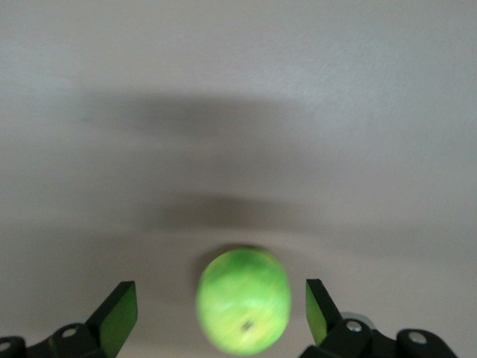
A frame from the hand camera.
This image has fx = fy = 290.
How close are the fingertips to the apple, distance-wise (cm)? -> 6.3
